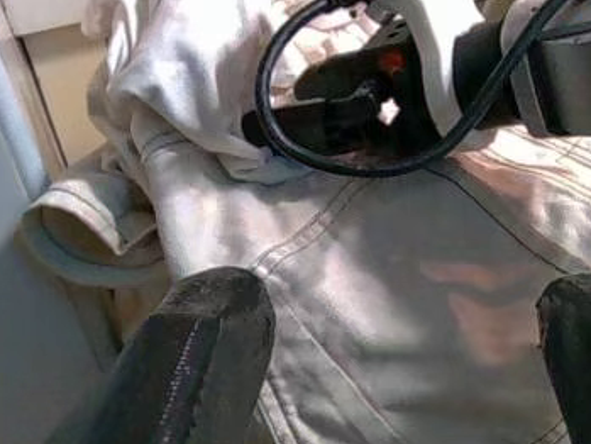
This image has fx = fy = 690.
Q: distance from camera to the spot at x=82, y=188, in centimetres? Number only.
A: 34.4
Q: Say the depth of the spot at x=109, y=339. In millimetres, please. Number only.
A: 423
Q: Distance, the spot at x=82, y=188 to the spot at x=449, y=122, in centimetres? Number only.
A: 18.0
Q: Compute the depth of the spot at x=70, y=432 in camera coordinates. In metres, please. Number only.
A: 0.062
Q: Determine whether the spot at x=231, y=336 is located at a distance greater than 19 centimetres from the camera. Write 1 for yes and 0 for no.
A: 0
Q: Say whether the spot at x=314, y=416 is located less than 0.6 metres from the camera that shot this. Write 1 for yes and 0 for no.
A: 1
